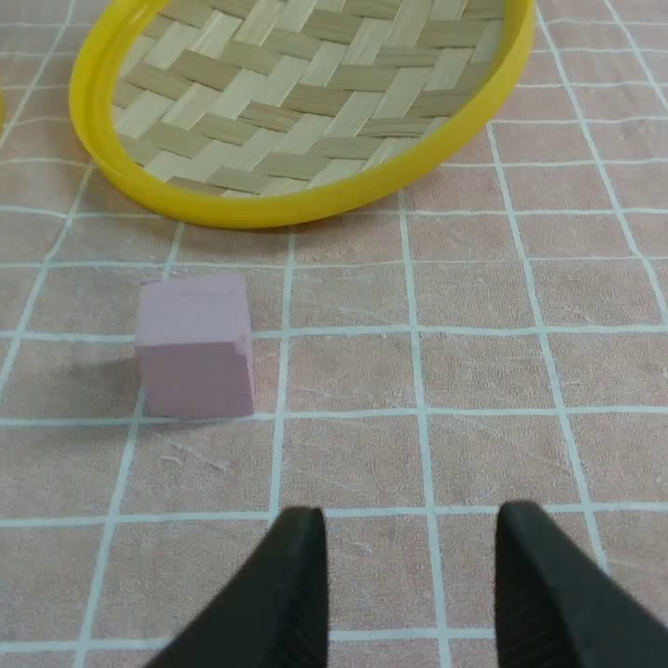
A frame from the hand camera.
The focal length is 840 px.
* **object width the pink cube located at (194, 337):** 4 centimeters
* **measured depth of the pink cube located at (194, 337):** 26 centimeters
